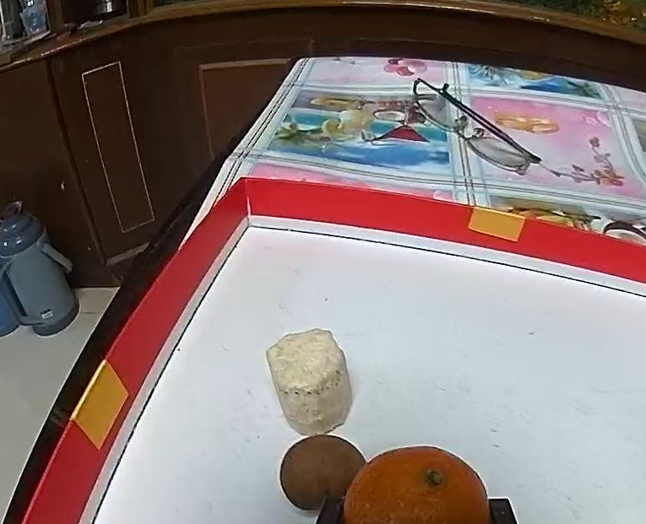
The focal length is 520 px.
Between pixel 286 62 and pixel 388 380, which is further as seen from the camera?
pixel 286 62

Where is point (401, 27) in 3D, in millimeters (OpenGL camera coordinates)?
(143, 509, -1030)

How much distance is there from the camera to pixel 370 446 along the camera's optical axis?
0.512 ft

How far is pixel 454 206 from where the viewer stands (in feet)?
0.734

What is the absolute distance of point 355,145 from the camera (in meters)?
0.341

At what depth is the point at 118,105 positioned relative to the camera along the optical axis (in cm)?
115.4

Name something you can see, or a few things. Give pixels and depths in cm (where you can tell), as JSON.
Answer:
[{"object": "standing rice cake cylinder", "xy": [309, 382], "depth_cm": 14.8}, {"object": "red-rimmed tray", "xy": [26, 509]}, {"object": "brown round fruit", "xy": [322, 471], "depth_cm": 12.9}, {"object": "table", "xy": [592, 163], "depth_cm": 33.9}, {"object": "orange", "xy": [416, 521], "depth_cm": 8.7}]

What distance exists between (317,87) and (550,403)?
0.336 m

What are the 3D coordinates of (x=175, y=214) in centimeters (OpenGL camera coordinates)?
(-8.7, 3.0, -29.8)

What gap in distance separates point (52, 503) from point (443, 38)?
3.630ft

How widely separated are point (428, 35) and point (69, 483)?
1.091 metres

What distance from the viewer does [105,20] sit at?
3.649 feet

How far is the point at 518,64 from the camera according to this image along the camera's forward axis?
1.030 meters

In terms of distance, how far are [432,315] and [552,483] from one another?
0.083 meters

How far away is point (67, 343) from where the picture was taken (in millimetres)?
1239

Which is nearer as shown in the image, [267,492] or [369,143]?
[267,492]

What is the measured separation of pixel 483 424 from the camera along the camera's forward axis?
6.34 inches

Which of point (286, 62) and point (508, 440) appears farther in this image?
point (286, 62)
